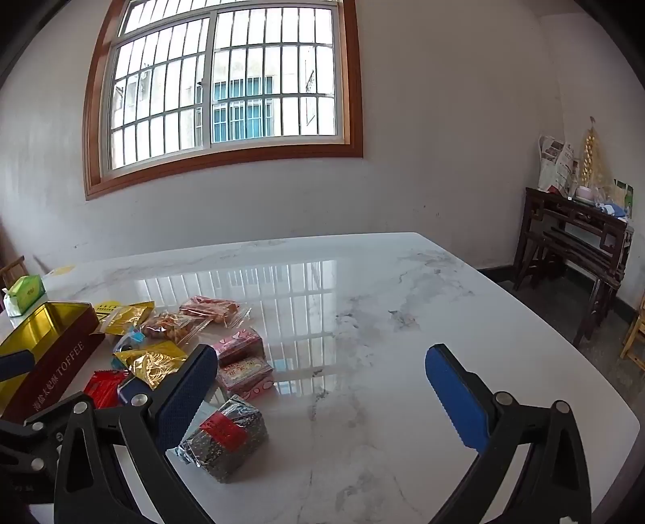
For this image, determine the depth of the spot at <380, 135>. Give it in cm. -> Close to 107.6 centimeters.
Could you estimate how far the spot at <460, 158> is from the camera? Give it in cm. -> It's roughly 118.6 centimeters from the lens.
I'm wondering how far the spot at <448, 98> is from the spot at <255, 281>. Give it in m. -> ~1.467 meters
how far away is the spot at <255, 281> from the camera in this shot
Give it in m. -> It's roughly 0.400 meters from the lens.
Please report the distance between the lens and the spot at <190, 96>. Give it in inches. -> I'd say 38.6 inches.
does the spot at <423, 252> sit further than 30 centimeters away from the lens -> Yes.
